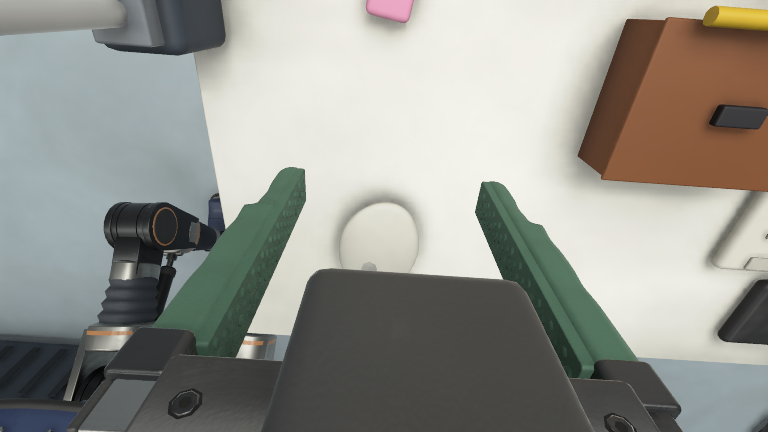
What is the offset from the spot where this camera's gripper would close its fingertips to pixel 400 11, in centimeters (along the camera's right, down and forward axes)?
(0.9, -14.8, 11.1)

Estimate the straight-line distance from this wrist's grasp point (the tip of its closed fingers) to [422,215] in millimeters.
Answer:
227

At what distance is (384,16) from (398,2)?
1.5 cm

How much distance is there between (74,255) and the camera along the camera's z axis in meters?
1.362

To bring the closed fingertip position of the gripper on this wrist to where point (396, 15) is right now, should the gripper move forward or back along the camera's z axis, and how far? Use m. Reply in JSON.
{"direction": "forward", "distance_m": 0.112}

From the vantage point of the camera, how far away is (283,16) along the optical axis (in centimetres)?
29.8

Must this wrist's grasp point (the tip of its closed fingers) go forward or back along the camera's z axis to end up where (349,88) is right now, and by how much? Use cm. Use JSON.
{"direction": "forward", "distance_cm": 15.8}

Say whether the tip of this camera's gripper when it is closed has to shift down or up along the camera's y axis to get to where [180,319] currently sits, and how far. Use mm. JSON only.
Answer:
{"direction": "down", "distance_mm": 35}

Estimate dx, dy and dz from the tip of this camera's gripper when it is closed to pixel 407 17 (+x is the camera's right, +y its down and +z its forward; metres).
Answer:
(0.015, -0.145, 0.114)

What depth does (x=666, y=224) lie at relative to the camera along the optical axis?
39.1 centimetres

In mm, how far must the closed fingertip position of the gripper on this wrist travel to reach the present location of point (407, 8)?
186

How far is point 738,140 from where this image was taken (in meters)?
0.289

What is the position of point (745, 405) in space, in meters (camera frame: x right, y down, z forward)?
(1.772, 0.929, 1.749)

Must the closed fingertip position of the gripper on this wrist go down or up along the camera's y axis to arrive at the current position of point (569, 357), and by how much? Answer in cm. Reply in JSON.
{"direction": "down", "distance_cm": 4.5}

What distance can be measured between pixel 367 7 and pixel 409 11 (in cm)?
3.3

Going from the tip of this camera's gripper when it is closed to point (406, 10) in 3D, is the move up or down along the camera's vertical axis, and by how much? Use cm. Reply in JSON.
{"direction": "up", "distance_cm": 14.9}

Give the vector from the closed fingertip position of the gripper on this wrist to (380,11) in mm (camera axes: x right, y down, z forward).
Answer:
(-7, -148, 111)

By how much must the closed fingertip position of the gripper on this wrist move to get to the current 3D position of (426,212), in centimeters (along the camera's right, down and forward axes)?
(4.2, 0.8, 22.1)

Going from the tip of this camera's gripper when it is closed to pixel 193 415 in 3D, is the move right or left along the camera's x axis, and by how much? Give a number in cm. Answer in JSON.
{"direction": "left", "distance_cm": 3.2}
